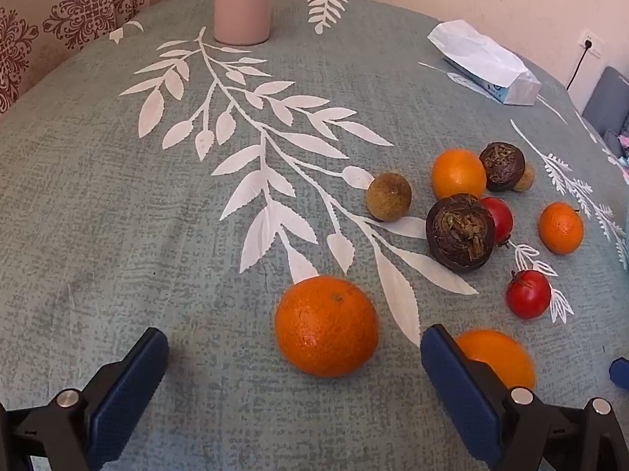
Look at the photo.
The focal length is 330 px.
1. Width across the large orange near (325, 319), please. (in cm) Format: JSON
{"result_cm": 3.7}
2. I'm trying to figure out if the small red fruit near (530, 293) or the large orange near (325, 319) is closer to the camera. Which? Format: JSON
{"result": "large orange"}
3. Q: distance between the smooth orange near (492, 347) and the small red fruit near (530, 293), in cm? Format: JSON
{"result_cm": 6.1}
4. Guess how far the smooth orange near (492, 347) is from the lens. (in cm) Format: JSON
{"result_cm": 10.6}
